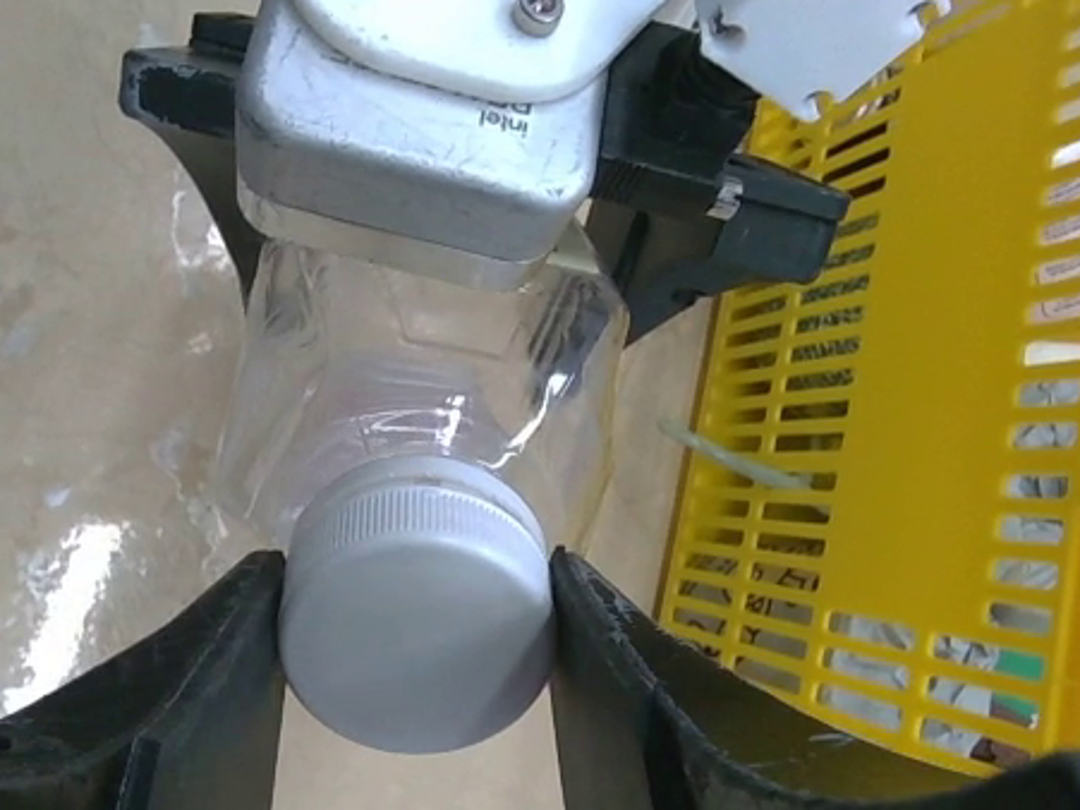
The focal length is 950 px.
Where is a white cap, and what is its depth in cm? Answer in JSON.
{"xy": [415, 614], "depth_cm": 13.0}
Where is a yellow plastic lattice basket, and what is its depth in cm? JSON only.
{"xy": [959, 590], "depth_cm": 34.1}
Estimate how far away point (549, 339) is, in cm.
16.1
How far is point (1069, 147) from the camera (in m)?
0.35
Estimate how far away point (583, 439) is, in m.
0.17
